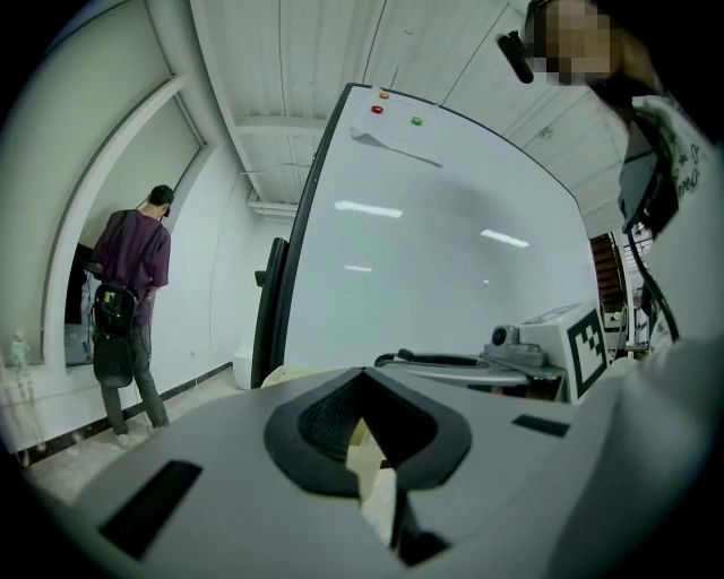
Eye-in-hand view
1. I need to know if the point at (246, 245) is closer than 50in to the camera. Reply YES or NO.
NO
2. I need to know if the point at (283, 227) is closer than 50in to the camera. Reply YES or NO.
NO
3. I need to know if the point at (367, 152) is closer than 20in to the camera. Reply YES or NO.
YES
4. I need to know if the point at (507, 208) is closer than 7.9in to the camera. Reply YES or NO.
NO
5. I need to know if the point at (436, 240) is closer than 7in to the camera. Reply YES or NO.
NO
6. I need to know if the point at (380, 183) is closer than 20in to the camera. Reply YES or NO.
YES
